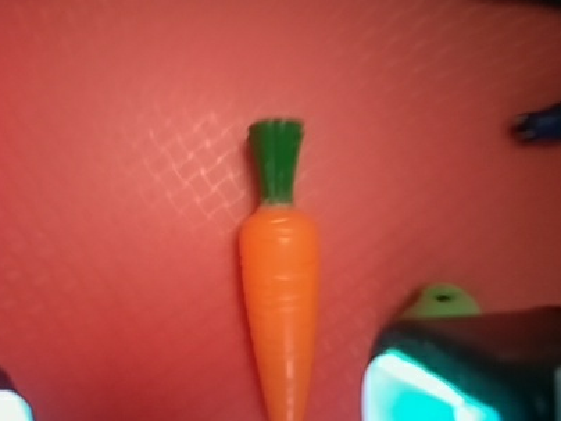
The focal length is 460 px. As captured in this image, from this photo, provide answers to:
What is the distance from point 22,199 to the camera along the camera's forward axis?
172 millimetres

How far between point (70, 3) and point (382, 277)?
6.92 inches

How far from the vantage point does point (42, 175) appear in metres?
0.175

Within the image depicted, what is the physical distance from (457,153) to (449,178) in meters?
0.012

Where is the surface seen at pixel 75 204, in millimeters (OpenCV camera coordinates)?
(-82, -3, 176)

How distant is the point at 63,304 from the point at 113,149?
67 mm

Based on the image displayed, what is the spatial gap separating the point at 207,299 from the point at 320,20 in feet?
0.423

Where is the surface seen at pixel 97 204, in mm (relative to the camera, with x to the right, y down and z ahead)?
(-73, -3, 178)

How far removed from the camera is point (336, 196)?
197 mm

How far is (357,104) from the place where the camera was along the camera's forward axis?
20.3 centimetres

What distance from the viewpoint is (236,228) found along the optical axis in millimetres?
188

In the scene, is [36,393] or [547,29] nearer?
[36,393]

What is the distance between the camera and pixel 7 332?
0.543 feet

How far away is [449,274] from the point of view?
0.667 feet

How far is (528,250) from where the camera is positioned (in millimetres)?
211

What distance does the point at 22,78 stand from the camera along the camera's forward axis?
177mm

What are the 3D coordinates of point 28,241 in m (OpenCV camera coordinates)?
(-0.101, 0.012, 0.171)

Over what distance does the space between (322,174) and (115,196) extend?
0.283 feet

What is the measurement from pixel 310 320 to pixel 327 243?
34mm
